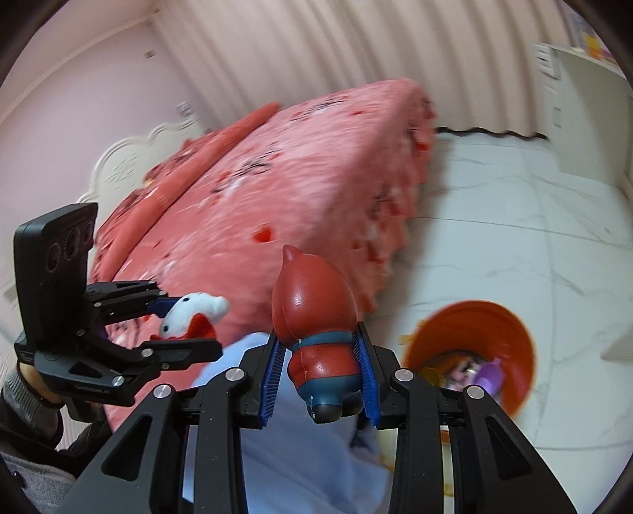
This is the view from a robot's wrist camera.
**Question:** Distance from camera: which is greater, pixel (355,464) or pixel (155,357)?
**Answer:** pixel (355,464)

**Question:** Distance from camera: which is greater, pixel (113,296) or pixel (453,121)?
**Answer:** pixel (453,121)

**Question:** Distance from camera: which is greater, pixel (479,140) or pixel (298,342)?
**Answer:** pixel (479,140)

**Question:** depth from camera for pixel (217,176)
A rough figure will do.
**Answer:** ~95 centimeters

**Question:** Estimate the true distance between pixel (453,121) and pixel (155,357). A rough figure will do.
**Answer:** ~188 centimeters

